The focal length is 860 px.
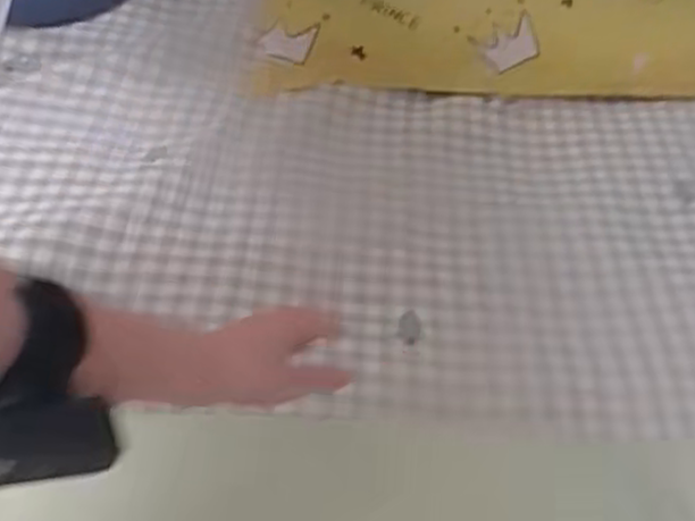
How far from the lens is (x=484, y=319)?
85.0cm

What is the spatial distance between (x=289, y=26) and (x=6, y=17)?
12.62 inches

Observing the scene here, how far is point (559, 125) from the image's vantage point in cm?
106.5

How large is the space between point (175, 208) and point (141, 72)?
8.56 inches

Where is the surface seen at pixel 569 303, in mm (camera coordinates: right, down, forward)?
(226, 43, 861)

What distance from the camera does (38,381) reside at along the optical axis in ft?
1.361

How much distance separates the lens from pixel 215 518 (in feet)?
2.017

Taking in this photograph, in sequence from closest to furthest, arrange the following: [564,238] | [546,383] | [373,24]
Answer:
1. [546,383]
2. [564,238]
3. [373,24]

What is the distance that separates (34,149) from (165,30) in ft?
0.838

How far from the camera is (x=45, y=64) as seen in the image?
107.9cm

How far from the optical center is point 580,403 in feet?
2.552

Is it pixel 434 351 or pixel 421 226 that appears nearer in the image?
pixel 434 351

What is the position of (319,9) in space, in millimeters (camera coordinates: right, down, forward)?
(-33, -312, 1075)

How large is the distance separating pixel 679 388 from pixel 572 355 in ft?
0.333

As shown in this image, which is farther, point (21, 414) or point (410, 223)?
point (410, 223)

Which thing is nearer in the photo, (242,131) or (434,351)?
(434,351)

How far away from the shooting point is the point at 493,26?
109.2cm

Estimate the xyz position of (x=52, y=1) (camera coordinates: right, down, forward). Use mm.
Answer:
(-352, -312, 1068)

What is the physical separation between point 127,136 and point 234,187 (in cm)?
14.4

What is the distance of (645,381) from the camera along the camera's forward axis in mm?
789

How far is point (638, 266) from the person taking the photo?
0.906 metres

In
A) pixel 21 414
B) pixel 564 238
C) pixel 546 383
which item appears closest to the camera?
pixel 21 414

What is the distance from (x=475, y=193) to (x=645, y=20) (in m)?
0.355
